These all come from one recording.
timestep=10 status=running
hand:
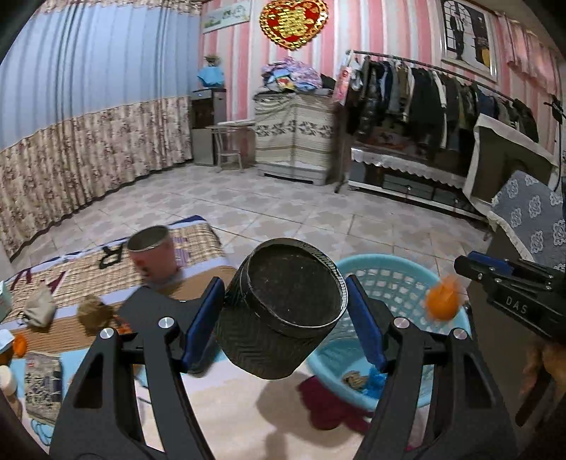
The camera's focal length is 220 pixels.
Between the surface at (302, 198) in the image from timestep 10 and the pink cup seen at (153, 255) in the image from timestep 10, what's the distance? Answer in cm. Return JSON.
{"answer_cm": 159}
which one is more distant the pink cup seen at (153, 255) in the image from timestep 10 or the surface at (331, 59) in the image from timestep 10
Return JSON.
{"answer": "surface at (331, 59) in the image from timestep 10"}
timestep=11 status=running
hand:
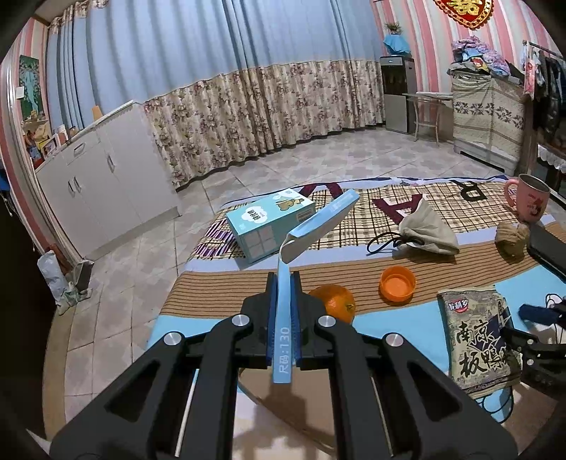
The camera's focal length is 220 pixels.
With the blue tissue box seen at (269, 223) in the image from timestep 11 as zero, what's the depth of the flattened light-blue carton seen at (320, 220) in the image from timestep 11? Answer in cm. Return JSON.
{"answer_cm": -13}
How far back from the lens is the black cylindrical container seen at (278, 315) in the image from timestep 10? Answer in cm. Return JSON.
{"answer_cm": 9}
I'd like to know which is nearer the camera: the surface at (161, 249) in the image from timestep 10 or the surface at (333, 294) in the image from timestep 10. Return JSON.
{"answer": "surface at (333, 294) in the image from timestep 10"}
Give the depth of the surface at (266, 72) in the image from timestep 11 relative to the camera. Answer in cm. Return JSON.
{"answer_cm": 180}
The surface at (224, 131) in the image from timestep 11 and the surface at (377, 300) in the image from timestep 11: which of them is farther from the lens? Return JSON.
{"answer": "surface at (224, 131) in the image from timestep 11"}
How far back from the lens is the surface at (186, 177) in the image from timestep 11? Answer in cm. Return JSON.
{"answer_cm": 194}
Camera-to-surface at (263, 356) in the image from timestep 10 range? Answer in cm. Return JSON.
{"answer_cm": 10}
